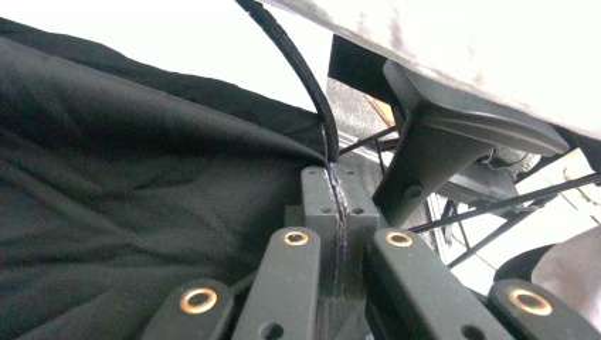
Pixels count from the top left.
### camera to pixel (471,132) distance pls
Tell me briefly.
Roughly 0.273 metres from the viewpoint.

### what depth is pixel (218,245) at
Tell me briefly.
Somewhere near 0.157 metres.

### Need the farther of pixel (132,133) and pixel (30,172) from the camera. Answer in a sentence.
Pixel (132,133), it's more distant.

